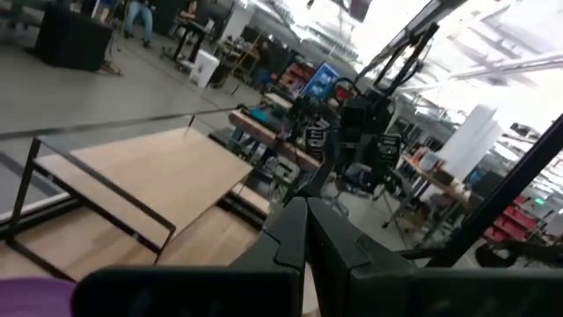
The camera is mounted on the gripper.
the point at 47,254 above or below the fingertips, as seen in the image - Below.
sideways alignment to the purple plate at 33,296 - 31.3 cm left.
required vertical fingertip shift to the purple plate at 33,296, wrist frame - 21.6 cm down.
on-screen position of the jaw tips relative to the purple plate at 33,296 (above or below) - Above.
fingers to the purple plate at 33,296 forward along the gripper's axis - 16.8 cm.
